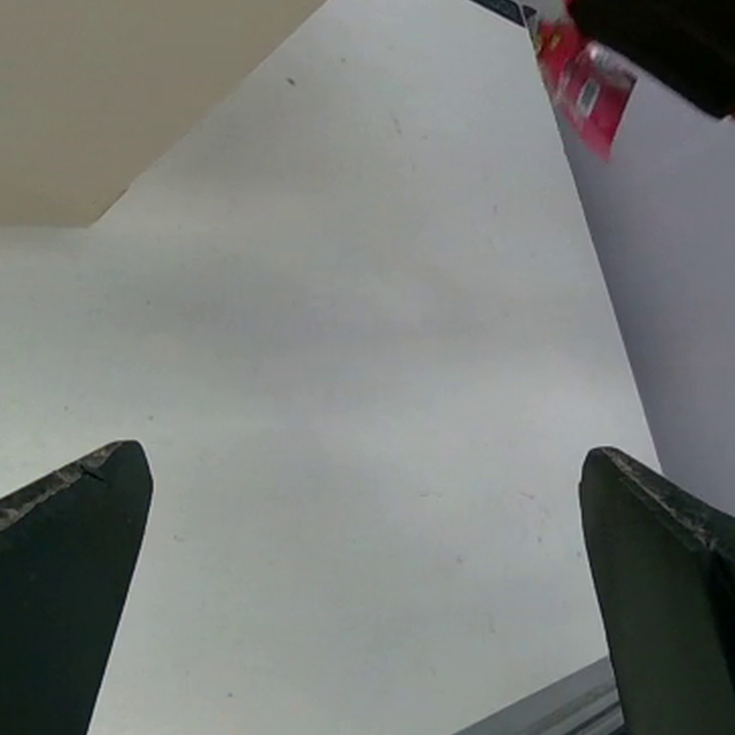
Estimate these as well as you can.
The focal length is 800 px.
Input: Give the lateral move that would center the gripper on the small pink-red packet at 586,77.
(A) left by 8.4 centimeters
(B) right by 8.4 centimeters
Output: B
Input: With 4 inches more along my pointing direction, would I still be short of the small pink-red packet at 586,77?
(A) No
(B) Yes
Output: B
